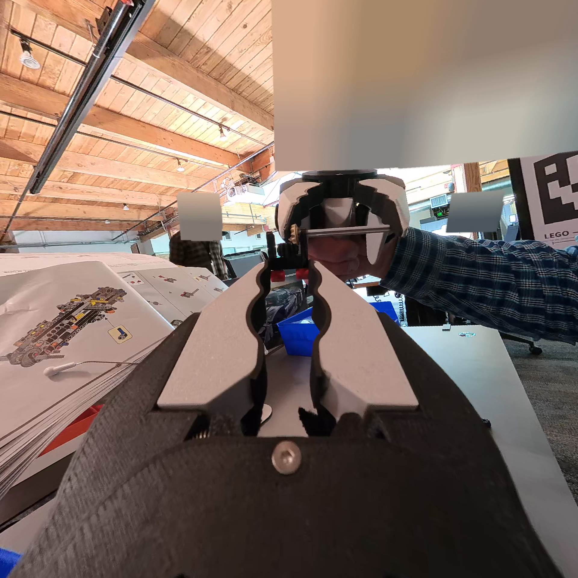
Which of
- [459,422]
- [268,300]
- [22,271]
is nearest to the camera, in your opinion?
[459,422]

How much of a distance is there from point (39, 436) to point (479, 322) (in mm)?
512

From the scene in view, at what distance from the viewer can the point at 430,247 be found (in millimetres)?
302

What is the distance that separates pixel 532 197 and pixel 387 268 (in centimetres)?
59.7

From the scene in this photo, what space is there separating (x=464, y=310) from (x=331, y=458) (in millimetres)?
351

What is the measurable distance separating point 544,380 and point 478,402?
1779mm

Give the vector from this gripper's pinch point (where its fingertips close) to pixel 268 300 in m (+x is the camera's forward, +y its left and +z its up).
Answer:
(0.683, 0.070, -0.054)

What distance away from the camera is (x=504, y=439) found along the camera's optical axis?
11.85 inches

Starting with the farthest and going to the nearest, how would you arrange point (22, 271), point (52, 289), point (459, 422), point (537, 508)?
1. point (22, 271)
2. point (52, 289)
3. point (537, 508)
4. point (459, 422)

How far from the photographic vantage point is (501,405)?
35.6 centimetres

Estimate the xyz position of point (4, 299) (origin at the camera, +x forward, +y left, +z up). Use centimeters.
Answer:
(28.9, 33.9, -1.3)

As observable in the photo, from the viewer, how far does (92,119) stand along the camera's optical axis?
296.1 cm

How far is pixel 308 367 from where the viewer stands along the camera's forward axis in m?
0.621

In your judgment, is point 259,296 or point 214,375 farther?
point 259,296

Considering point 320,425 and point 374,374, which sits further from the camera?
point 320,425

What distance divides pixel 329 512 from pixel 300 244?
120mm

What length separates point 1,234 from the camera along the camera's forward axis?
494.1cm

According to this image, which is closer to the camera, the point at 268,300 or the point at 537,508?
the point at 537,508

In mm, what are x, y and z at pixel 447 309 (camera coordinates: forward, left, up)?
(332, -218, -28)

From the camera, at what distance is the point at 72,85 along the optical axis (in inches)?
105.90

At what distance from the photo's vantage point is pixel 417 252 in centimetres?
30.2

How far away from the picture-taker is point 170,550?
0.038m

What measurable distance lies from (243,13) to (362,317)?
349.0 cm

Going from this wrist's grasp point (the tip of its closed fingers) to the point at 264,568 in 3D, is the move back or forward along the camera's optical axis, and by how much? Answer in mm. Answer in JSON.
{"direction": "back", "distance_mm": 115}

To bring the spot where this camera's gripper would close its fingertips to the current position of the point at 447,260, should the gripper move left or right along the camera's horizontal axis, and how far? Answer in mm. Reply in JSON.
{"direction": "right", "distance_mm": 197}

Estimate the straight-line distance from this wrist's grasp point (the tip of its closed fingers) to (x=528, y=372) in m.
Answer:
2.260

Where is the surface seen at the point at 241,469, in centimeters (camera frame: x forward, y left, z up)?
(4.7, 0.9, -3.5)
